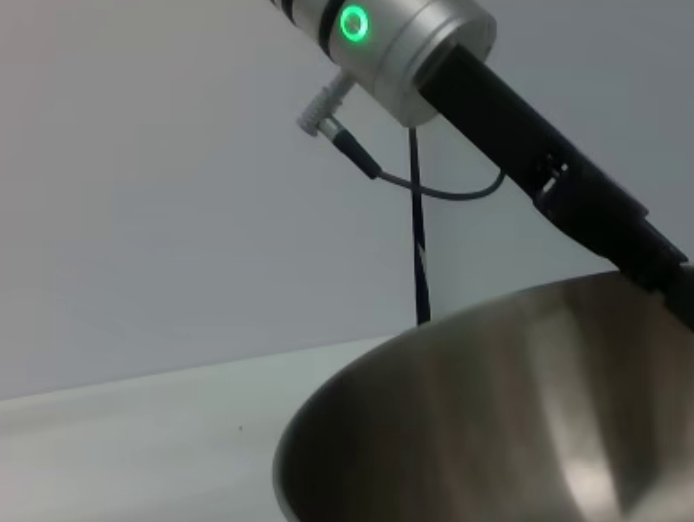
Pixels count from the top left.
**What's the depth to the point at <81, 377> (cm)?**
93

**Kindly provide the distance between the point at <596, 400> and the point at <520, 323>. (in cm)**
4

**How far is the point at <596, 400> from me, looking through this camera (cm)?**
43

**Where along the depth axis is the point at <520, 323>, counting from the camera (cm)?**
45

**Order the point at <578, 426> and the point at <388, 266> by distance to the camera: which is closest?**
point at <578, 426>

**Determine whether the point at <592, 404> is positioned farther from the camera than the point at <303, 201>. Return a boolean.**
False

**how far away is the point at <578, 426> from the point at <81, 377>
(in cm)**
59

